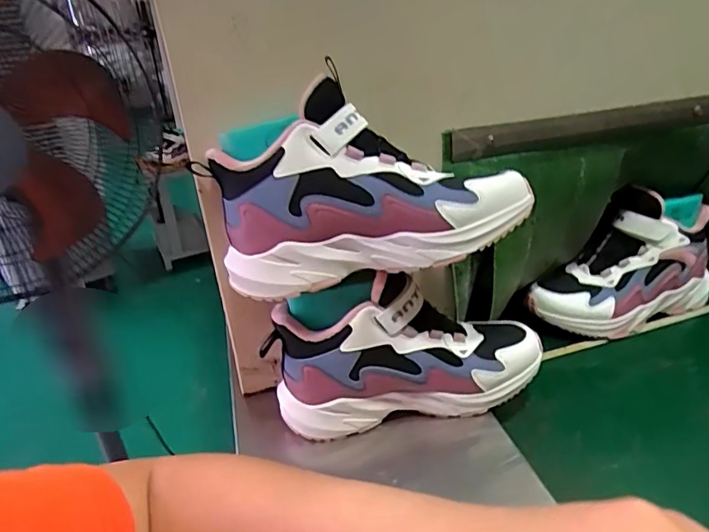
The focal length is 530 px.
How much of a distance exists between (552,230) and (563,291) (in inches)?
3.68

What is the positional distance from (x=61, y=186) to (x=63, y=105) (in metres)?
0.110

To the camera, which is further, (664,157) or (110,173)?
(110,173)

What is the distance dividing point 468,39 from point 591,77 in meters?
0.249

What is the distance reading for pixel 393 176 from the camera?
40.6 centimetres

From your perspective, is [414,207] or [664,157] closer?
[414,207]

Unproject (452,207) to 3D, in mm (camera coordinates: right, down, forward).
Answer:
(74, -44, 400)

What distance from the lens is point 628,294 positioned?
619 mm

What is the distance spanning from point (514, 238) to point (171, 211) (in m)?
2.204

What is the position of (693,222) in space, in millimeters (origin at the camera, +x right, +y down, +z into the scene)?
(410, -52, 638)

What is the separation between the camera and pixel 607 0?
0.477m

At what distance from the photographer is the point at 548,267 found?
2.045 feet

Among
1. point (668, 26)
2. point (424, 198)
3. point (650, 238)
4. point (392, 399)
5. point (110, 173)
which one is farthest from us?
point (110, 173)

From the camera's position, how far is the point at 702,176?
0.625 metres

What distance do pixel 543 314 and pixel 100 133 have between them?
25.44 inches

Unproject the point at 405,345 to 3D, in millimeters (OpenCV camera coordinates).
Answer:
(44, 69, 459)

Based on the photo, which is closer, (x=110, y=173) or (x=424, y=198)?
(x=424, y=198)

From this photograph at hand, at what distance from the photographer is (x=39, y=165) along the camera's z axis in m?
0.706

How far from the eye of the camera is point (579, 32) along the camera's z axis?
0.501m

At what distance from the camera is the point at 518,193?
41.2 centimetres

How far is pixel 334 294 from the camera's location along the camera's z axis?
1.479ft

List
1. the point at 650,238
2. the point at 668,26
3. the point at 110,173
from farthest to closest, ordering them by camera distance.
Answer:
1. the point at 110,173
2. the point at 650,238
3. the point at 668,26

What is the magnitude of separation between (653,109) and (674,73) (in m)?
0.114
